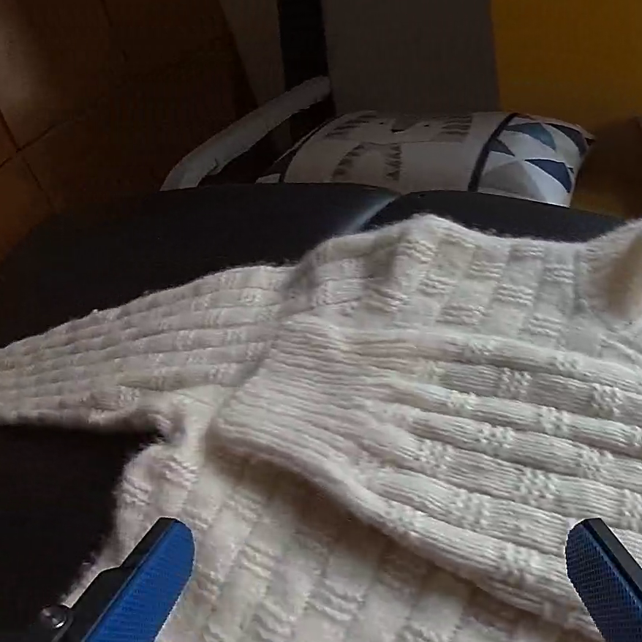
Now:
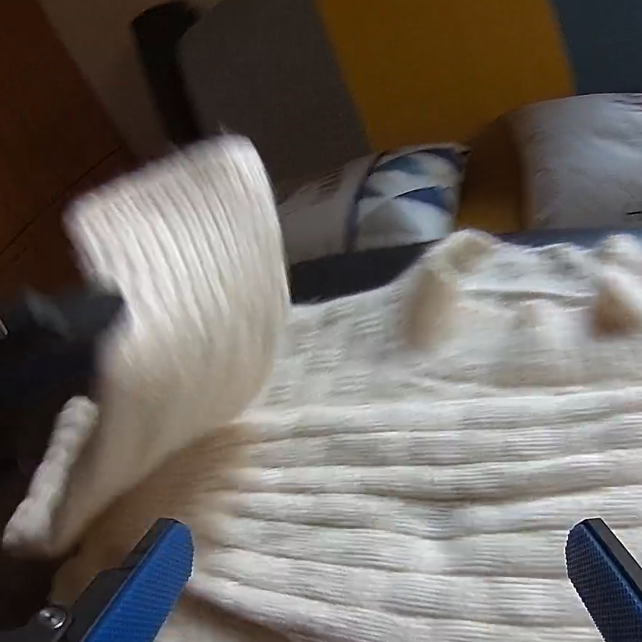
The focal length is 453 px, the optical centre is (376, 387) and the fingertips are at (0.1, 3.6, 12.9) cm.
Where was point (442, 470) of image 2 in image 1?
out of view
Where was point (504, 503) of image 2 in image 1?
out of view
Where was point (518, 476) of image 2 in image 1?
out of view
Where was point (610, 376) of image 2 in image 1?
out of view
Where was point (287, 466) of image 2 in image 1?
[482, 393]
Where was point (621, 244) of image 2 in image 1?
out of view
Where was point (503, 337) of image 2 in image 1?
out of view
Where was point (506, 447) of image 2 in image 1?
out of view
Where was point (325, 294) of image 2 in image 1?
[501, 229]
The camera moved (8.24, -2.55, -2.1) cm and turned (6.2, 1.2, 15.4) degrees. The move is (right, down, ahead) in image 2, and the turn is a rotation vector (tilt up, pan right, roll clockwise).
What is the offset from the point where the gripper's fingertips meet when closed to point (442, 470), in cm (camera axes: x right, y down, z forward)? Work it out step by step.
Same point in image 1: out of view, so can't triangulate
Depth by eye: about 17.1 cm
Right of the camera = (x - centre x) * depth / focal length = (442 - 376) * 17.1 / 453 = 2.5 cm
Down from the camera = (y - centre y) * depth / focal length = (470 - 387) * 17.1 / 453 = 3.1 cm
From the fingertips = (right, down, depth) - fingertips = (2.5, 3.1, 17.1) - (0.1, 3.6, 12.9) = (2.4, -0.5, 4.2) cm
Between the fingers? no
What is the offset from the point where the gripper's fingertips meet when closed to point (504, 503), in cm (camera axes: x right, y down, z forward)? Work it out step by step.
Same point in image 1: out of view, so can't triangulate
Depth by eye: about 15.4 cm
Right of the camera: about 4.6 cm
Down from the camera: about 4.2 cm
From the fingertips = (right, down, depth) - fingertips = (4.6, 4.2, 15.4) - (0.1, 3.6, 12.9) = (4.5, 0.6, 2.5) cm
Between the fingers? no
